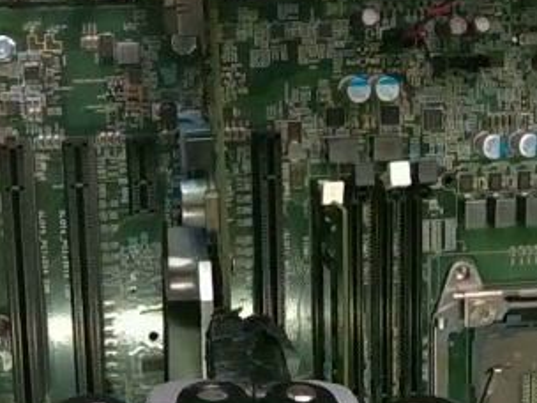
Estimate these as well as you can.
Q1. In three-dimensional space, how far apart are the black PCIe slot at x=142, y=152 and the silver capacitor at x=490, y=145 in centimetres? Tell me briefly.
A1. My estimate is 11.5 cm.

